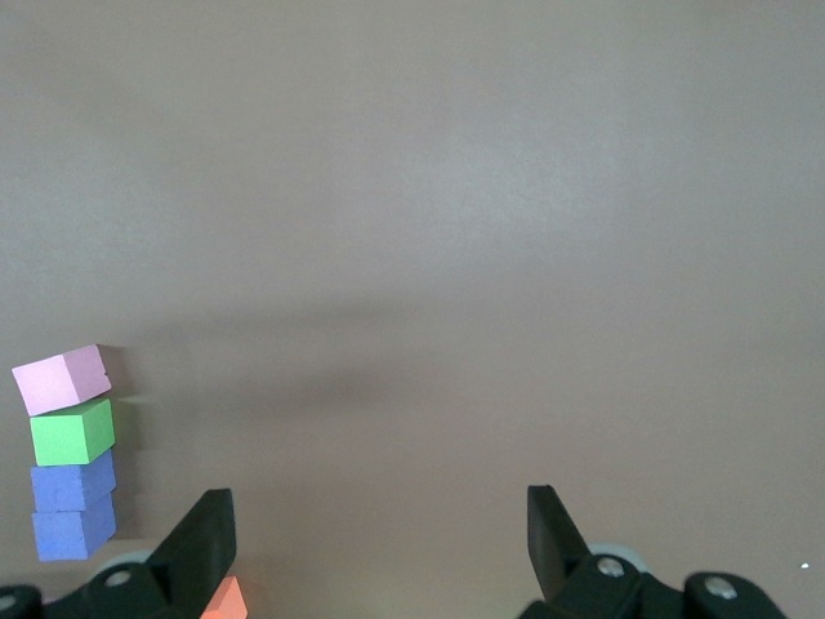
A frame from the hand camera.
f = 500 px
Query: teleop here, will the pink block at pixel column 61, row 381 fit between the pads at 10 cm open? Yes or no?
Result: Yes.
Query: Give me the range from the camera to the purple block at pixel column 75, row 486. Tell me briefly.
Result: That's 58.4 cm.
